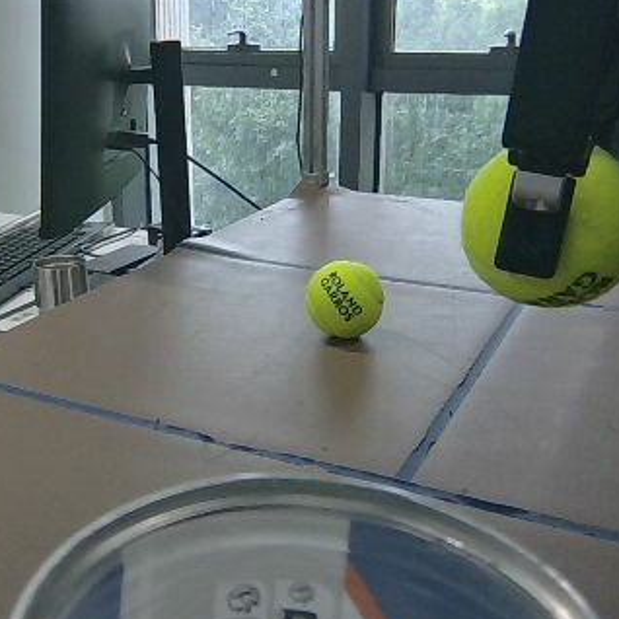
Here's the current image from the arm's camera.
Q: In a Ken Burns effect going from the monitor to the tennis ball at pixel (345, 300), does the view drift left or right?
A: right
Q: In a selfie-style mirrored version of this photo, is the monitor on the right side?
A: yes
